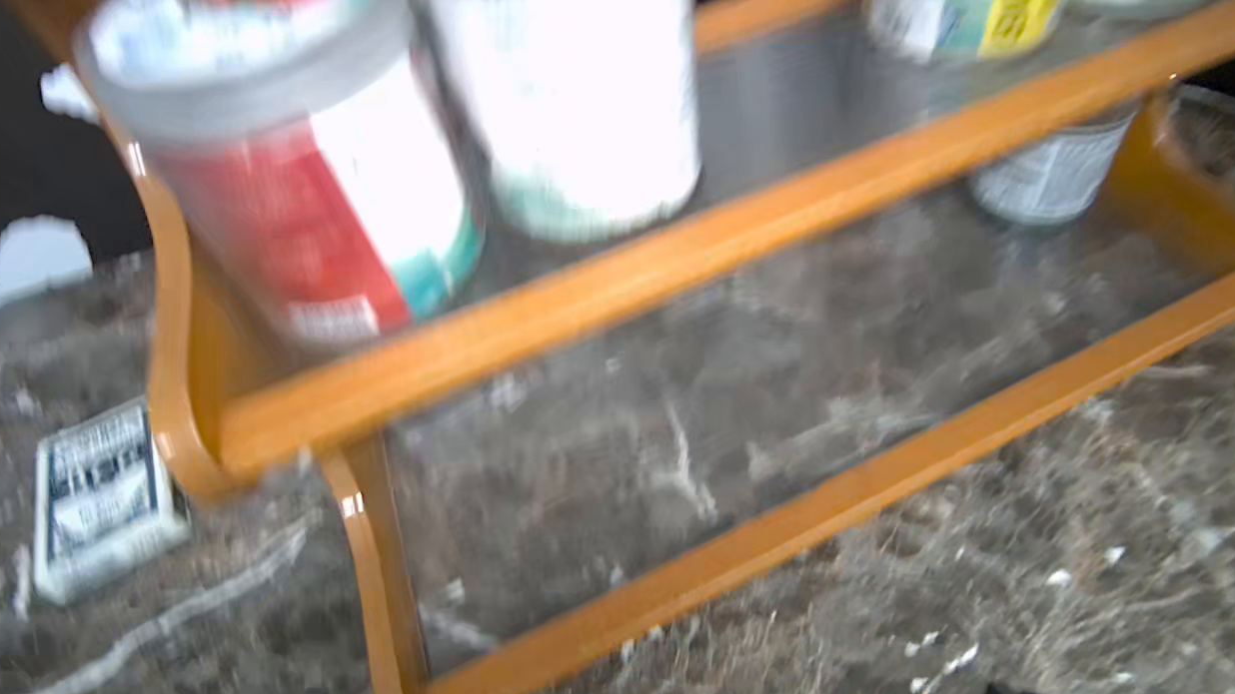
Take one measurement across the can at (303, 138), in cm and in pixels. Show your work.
Real span ~ 7.1 cm
Opposite edges: (179, 201), (428, 76)
Apparent span = sqrt((428 - 179)**2 + (201 - 76)**2) = 279 px
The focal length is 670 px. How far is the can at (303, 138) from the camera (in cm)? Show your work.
Distance = focal length * real span / apparent span = 670 * 7.1 / 279 = 17.1 cm
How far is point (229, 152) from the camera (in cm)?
16.5
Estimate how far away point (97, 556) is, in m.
0.338
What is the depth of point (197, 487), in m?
0.184
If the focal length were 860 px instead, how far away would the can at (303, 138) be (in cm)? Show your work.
Distance = focal length * real span / apparent span = 860 * 7.1 / 279 = 21.9 cm
